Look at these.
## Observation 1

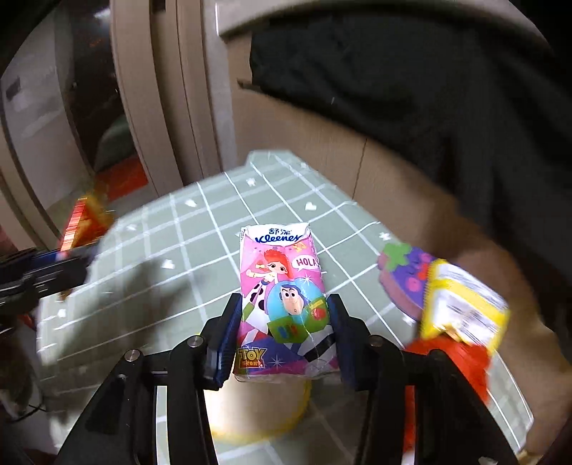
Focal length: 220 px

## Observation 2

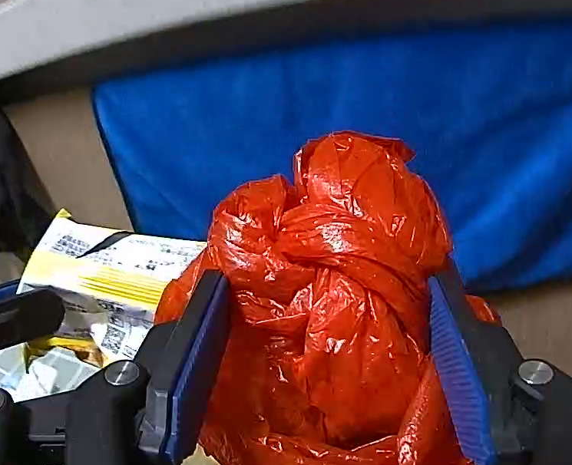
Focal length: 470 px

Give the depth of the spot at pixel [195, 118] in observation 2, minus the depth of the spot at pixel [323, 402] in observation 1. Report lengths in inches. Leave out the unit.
5.7
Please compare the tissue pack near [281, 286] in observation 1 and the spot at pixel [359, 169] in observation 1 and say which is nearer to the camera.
tissue pack near [281, 286] in observation 1
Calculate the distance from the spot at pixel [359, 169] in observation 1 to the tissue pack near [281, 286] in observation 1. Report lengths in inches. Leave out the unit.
8.8
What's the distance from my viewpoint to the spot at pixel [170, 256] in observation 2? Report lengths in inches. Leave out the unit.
7.2
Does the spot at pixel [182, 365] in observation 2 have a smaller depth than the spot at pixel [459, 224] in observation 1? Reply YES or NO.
YES
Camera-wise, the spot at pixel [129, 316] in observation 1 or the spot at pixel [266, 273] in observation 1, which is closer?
spot at pixel [266, 273] in observation 1
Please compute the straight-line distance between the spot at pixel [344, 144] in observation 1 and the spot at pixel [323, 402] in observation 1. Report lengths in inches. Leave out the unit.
11.9
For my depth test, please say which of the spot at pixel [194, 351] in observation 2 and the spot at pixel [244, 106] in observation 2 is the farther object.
spot at pixel [244, 106] in observation 2
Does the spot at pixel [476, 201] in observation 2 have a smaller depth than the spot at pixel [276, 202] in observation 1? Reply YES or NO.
YES
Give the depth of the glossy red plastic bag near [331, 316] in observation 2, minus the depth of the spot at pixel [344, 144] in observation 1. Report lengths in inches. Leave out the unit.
-6.6
